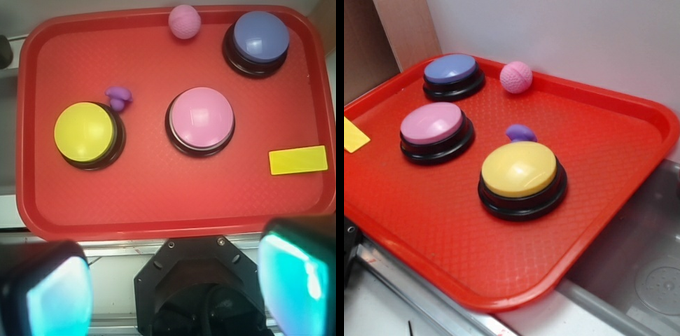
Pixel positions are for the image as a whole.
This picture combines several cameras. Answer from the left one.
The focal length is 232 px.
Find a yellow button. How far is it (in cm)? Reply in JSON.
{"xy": [85, 133], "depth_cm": 26.2}
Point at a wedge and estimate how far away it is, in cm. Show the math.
Pixel: (299, 160)
Edge pixels: (270, 163), (326, 157)
Span in pixels = sqrt((326 - 270)**2 + (163 - 157)**2) = 56 px
Actual span ~ 6.7 cm
Distance from the camera = focal length * actual span / span in pixels = 232 * 6.7 / 56 = 27.8 cm
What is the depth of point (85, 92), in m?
0.304
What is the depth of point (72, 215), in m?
0.290
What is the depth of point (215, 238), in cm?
27.6
